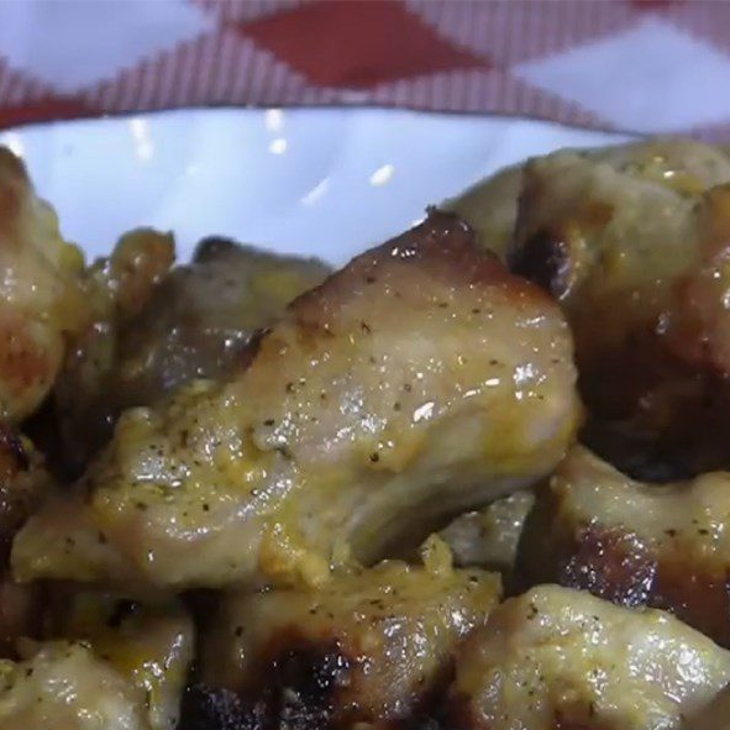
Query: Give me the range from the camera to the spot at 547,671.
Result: about 23.4 centimeters
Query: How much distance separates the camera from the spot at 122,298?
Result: about 28.3 centimeters
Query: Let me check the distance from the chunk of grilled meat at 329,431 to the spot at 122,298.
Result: about 5.2 centimeters
